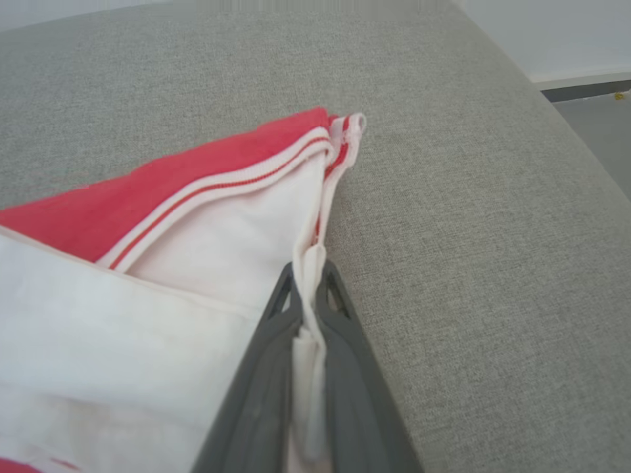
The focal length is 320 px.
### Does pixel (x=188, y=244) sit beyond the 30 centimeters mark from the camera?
no

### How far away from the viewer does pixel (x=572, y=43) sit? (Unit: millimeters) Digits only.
574

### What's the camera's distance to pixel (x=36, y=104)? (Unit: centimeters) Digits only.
20.2

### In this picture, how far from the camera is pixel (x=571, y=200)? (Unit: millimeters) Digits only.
170

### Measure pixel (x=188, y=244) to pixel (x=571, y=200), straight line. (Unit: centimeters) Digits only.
19.5

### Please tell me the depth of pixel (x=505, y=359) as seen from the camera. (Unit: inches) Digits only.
5.1

